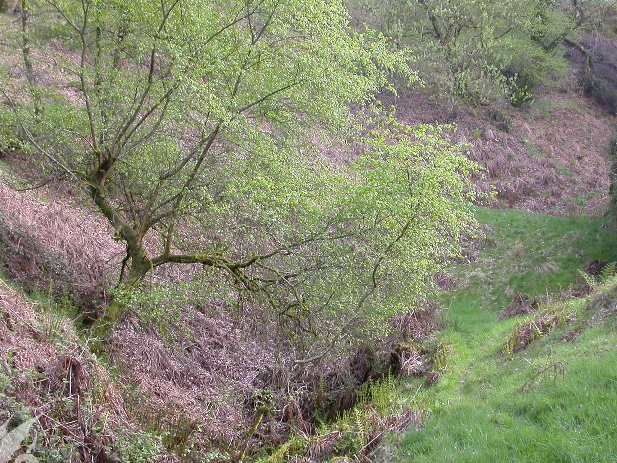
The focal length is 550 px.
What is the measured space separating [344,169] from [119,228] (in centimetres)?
422

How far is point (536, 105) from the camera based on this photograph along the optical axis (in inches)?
1182

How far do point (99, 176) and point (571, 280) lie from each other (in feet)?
42.7

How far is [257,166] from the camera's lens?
8959 millimetres

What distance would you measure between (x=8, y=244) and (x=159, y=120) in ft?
13.3

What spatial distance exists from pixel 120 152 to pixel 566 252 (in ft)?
45.7

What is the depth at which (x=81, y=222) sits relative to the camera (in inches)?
477

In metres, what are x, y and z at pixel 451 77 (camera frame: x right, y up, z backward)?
(6.87, 7.33, -26.30)

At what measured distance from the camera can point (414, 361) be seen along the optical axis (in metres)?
11.9

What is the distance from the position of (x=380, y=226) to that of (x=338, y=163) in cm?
501

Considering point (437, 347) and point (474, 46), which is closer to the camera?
point (437, 347)

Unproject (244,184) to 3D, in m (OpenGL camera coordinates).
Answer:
(-0.95, 0.70, -8.38)

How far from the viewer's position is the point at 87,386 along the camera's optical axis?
262 inches

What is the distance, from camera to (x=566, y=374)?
271 inches

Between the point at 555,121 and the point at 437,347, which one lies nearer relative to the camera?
the point at 437,347

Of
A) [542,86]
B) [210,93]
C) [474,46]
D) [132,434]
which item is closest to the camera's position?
[132,434]

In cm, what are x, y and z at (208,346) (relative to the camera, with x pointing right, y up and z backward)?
(-203, -234, -1128)

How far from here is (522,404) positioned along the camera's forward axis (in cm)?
660

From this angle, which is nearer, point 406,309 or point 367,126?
point 406,309

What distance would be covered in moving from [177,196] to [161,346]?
2.92 meters

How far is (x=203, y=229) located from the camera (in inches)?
381

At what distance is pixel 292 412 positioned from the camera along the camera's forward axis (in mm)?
10352

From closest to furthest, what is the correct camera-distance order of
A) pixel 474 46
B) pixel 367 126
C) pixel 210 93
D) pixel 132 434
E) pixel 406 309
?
pixel 132 434 → pixel 210 93 → pixel 406 309 → pixel 367 126 → pixel 474 46
